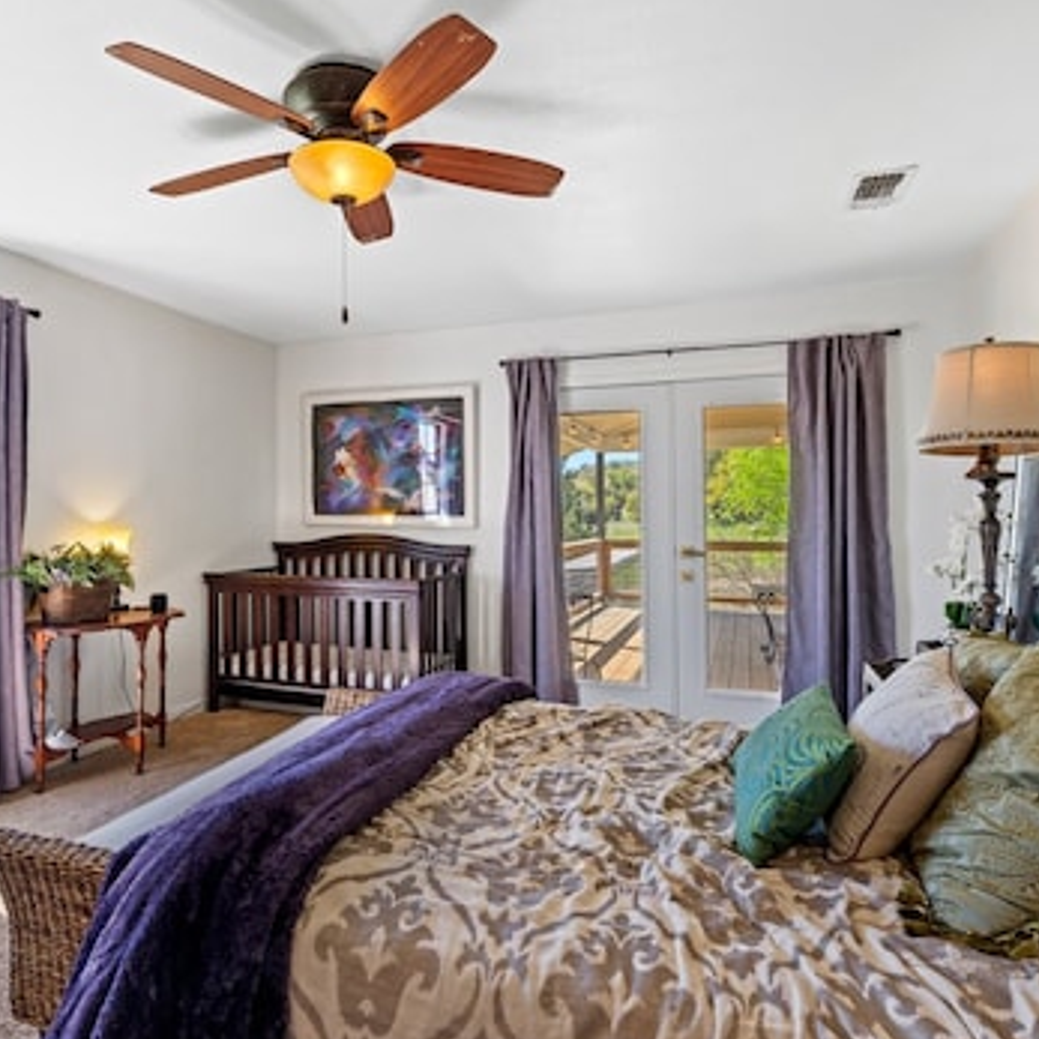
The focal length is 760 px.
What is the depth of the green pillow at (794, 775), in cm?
139.9
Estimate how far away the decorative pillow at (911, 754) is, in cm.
137.2
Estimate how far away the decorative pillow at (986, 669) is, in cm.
162.6
